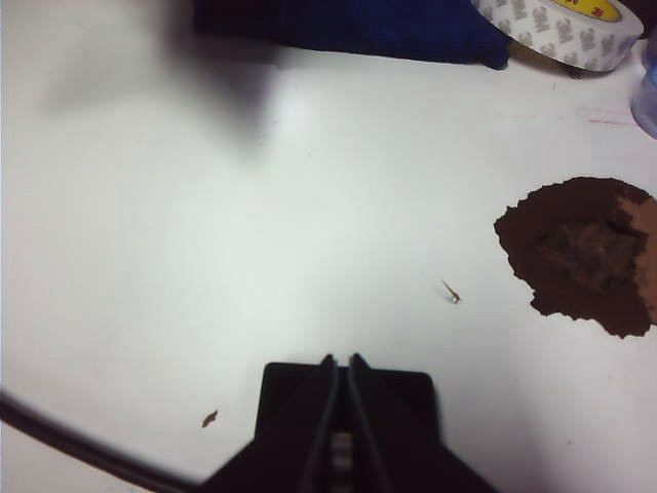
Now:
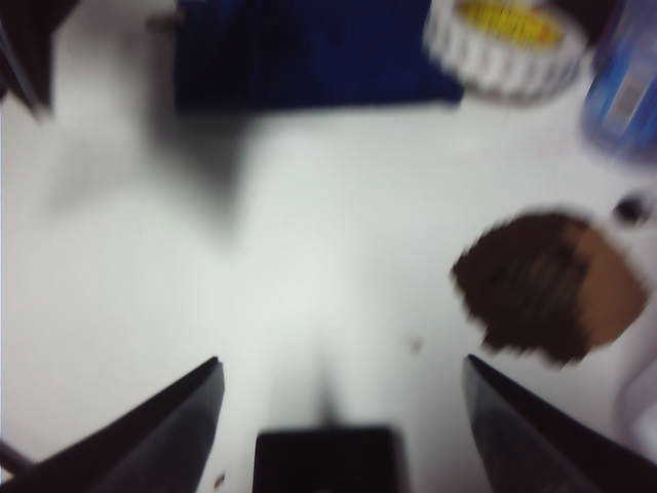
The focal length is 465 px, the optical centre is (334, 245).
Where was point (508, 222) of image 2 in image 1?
[560, 181]
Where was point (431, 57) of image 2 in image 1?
[481, 8]
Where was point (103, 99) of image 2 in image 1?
[115, 7]
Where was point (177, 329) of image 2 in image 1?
[175, 243]
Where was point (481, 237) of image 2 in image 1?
[531, 192]
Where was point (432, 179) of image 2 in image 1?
[475, 132]
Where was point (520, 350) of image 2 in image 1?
[572, 317]
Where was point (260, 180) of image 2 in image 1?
[284, 106]
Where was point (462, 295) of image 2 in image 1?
[506, 251]
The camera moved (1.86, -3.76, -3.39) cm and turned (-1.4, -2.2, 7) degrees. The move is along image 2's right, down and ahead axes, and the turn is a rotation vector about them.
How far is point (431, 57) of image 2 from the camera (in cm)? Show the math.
Same point in image 1: (481, 8)
Lens distortion: small
With the camera's turn undone = (481, 8) rotated by (1.4, 2.2, -7) degrees = (471, -27)
Parallax in y = -27 - 57 = -84 px
Pixels from centre = -27 - 245 = -272 px
Depth = (focal length * move down - pixels from centre * move ahead) / parallax = (465 * (-3.76) - (-272) * (-3.39)) / (-84) = (-1748.4 - 922.08) / (-84) = -2670.48 / (-84) = 31.8 cm
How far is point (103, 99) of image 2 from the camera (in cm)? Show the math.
Same point in image 1: (115, 7)
Lens distortion: small
With the camera's turn undone = (115, 7) rotated by (1.4, 2.2, -7) degrees = (106, 24)
Parallax in y = 24 - 99 = -75 px
Pixels from centre = 24 - 245 = -221 px
Depth = (focal length * move down - pixels from centre * move ahead) / parallax = (465 * (-3.76) - (-221) * (-3.39)) / (-75) = (-1748.4 - 749.19) / (-75) = -2497.59 / (-75) = 33.3 cm
